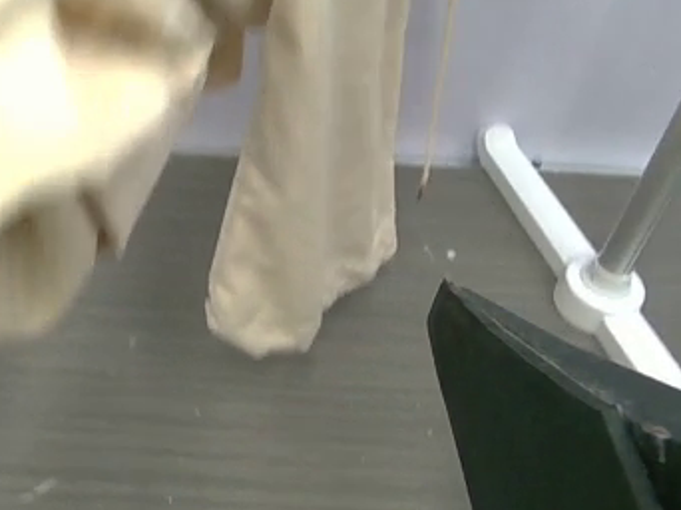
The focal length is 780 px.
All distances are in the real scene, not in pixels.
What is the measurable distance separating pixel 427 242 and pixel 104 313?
10.35 inches

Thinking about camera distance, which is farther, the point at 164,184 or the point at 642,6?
the point at 164,184

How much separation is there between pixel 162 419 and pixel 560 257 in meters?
0.322

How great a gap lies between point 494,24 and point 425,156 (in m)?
0.136

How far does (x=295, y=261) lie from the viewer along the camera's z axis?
0.459 metres

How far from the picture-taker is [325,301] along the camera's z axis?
1.713ft

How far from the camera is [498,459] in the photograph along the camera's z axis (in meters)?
0.123

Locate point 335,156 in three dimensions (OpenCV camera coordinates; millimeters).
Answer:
(-3, -52, 418)

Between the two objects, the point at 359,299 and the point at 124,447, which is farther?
the point at 359,299

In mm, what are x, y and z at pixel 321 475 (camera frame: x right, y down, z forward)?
(-14, 140, 511)

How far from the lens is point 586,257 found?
60.9cm

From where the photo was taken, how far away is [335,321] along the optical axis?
1.938 ft

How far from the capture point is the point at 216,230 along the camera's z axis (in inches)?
25.14

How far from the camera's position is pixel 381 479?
1.686 feet

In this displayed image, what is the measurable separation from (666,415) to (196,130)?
636 mm

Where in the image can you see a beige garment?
(66, 22)

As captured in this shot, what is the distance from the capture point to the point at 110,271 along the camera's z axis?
0.599 m

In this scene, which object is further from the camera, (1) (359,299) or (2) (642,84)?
(2) (642,84)
